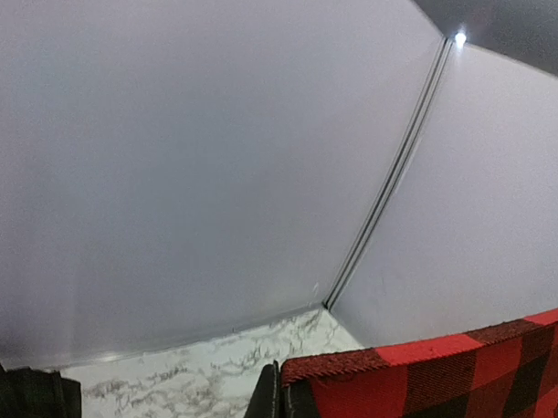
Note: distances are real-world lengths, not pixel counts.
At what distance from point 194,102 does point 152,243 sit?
0.857ft

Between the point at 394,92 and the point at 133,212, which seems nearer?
the point at 133,212

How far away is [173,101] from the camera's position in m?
0.43

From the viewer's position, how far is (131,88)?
0.38 metres

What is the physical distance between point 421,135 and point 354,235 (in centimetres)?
36.9

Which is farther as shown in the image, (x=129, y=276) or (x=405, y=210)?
(x=405, y=210)

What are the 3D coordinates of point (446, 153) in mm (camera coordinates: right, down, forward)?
(462, -155, 760)

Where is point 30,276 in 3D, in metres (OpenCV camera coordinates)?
(-0.426, 0.111, 0.401)

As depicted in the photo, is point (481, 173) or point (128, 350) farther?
point (481, 173)

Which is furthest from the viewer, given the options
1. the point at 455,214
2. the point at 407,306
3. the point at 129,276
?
the point at 407,306

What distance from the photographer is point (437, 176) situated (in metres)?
0.78

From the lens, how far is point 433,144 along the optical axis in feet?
2.59

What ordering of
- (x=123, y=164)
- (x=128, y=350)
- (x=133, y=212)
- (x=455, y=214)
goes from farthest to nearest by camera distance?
(x=455, y=214)
(x=128, y=350)
(x=133, y=212)
(x=123, y=164)

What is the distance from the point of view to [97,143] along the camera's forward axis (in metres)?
0.39

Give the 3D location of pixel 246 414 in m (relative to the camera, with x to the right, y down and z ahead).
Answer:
(-0.008, 0.050, 0.063)

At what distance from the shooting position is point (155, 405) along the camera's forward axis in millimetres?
503

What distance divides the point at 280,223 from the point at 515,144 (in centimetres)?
62.8

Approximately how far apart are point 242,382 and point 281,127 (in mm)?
570

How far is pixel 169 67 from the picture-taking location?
39.9 centimetres

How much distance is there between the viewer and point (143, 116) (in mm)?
414

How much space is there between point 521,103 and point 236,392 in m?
0.98

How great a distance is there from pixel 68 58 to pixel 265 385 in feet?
1.43

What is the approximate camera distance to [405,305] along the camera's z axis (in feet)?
2.77
